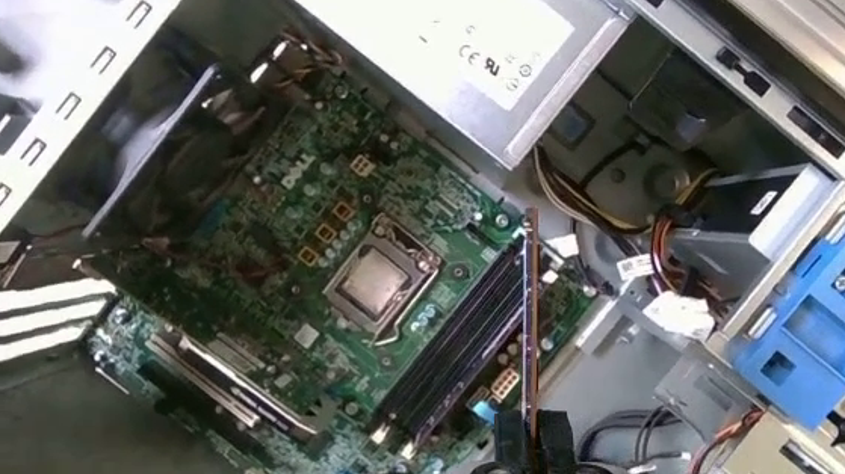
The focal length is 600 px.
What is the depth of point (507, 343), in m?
0.38
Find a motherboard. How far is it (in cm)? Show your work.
Location: (328, 331)
Edge pixels: (213, 444), (445, 156)
Size in the image = √((445 - 213)² + (444 - 156)²) = 370 px
Real size ≈ 24.5 cm
Depth = focal length · real size / size in the image = 600 · 24.5 / 370 = 39.7 cm
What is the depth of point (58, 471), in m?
0.30
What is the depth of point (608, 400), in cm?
40.8
